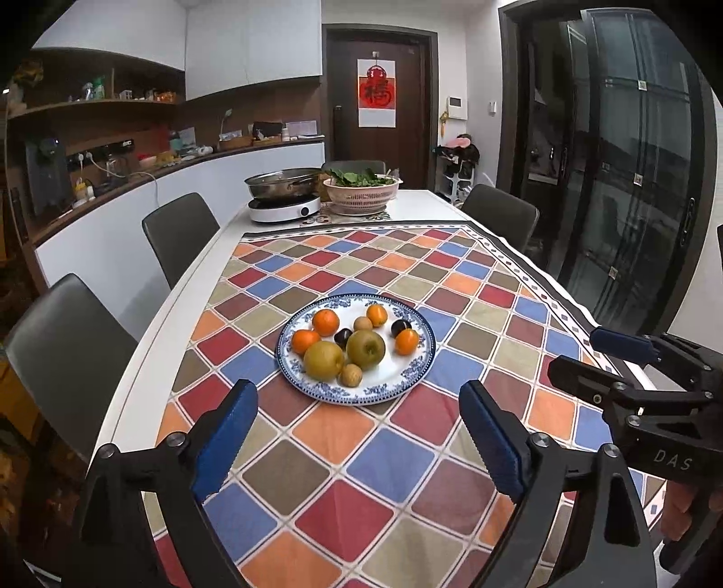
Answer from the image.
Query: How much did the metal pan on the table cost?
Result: Can't tell from the photo.
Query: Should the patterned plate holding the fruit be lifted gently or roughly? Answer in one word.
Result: Gently
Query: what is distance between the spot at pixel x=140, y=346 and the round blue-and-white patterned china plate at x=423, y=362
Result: They're about 473mm apart.
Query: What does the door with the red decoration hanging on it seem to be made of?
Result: It looks like dark brown wood, or a wood-look finish.
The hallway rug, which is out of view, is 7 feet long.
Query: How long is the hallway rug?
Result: 7 feet long
